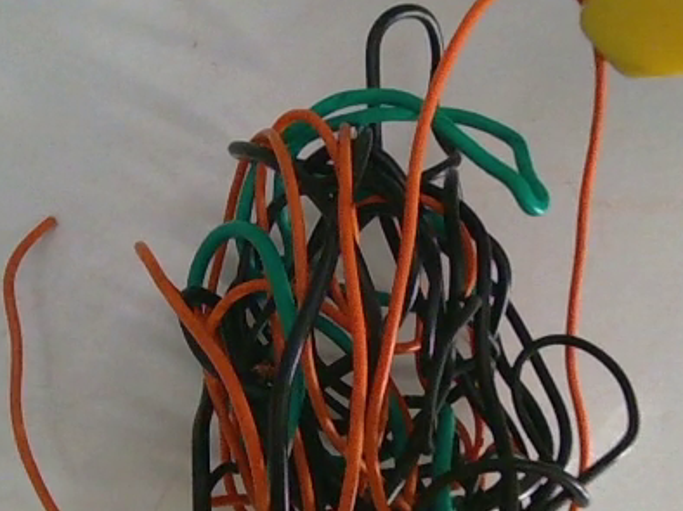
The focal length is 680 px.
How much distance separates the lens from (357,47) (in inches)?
6.51

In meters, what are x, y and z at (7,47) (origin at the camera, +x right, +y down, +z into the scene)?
(-0.069, -0.043, 0.148)

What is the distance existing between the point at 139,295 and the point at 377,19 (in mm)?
85

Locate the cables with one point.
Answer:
[389, 387]

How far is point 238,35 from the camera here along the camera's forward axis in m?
0.16

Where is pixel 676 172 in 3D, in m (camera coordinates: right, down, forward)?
(0.091, -0.023, 0.180)

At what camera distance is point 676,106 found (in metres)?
0.18

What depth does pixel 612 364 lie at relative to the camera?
16.4cm

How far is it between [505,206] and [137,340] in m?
0.09

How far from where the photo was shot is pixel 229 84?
0.516 ft

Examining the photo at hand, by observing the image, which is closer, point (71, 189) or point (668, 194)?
point (71, 189)

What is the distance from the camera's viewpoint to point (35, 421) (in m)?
0.14

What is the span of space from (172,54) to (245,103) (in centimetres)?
1.9

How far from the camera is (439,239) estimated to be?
123 millimetres

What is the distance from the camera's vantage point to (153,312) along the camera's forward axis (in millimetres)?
146

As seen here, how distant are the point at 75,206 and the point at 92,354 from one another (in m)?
0.03

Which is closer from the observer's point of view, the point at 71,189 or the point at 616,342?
the point at 71,189

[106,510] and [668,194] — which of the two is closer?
[106,510]
